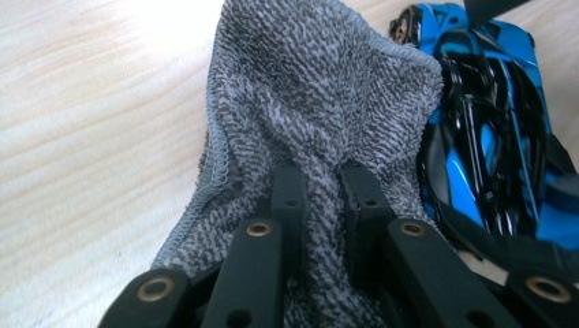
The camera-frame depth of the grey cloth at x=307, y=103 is 8.7 cm.
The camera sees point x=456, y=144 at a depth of 11.2 cm.
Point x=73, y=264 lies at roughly 10.3 cm from the camera.
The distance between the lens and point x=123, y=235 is 10.9 cm.
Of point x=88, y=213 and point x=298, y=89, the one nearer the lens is point x=298, y=89.
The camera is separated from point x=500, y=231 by 9.9 cm.
